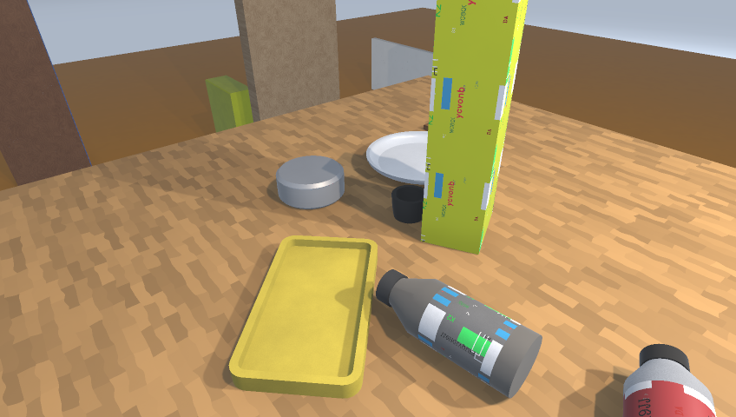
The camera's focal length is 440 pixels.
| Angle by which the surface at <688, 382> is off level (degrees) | 10 degrees |
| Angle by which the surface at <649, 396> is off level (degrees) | 41 degrees |
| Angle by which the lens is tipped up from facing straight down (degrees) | 57 degrees |
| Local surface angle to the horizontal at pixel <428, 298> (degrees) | 23 degrees |
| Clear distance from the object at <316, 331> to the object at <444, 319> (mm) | 6 mm |
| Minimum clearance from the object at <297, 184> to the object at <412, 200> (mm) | 69 mm |
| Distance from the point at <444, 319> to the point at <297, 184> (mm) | 263 mm |
